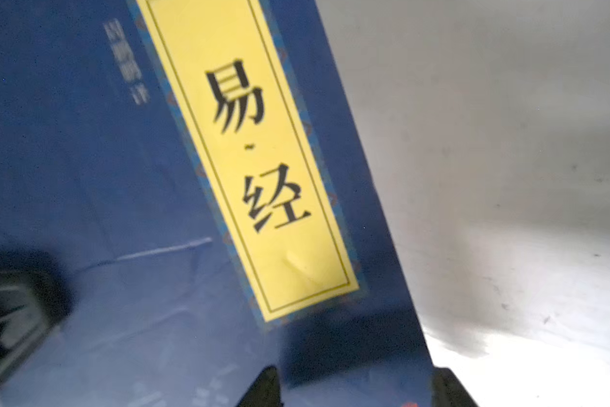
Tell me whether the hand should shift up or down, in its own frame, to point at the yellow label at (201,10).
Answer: Up
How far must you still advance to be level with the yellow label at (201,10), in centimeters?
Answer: 3.4 cm
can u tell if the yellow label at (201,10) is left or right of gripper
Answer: Left
